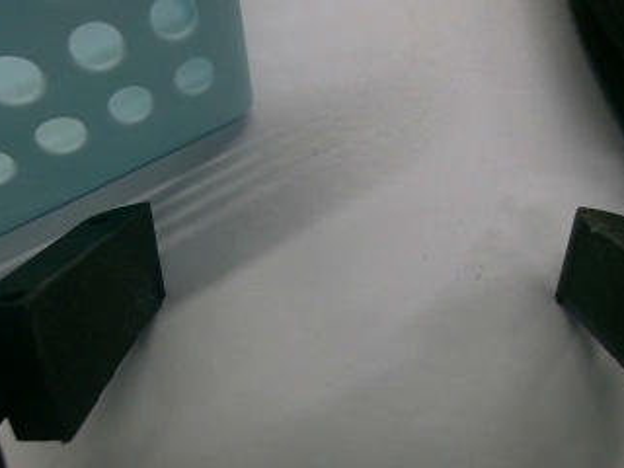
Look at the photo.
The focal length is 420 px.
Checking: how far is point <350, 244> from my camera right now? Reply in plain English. Somewhere near 0.102 metres.
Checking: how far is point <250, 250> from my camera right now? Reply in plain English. Somewhere near 0.102 metres.
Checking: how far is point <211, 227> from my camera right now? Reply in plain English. Somewhere near 0.104 metres.
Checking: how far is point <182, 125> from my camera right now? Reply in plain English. Somewhere near 0.109 metres.
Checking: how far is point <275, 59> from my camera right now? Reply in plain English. Somewhere near 0.129 metres.
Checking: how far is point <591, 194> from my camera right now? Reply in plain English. Somewhere near 0.108 metres.
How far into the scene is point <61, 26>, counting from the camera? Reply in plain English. I'd estimate 0.078 metres.
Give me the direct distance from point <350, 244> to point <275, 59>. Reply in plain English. Best guess: 0.065 metres.
